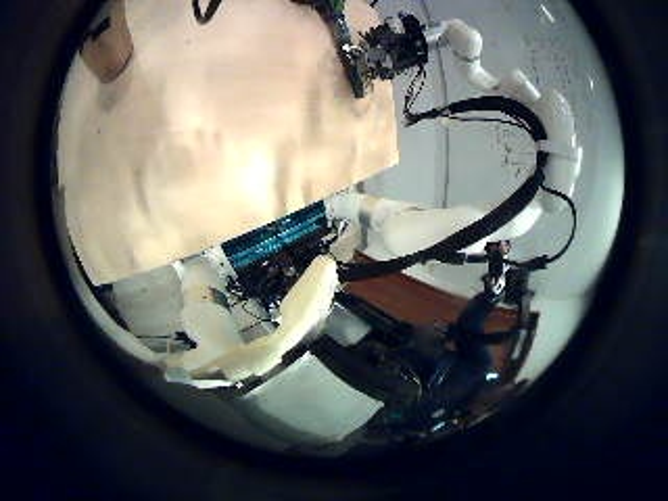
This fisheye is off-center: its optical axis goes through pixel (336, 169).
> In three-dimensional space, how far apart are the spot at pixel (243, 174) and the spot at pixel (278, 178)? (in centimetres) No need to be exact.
Straight line: 8 cm.
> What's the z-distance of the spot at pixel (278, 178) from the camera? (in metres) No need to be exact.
0.35 m.
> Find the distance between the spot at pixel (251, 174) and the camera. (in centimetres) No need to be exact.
It's about 30 cm away.
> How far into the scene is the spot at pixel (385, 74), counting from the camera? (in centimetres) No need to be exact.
Close to 38 cm.
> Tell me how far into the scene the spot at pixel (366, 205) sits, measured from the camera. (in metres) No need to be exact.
The depth is 0.43 m.
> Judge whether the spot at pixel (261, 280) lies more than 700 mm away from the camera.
no
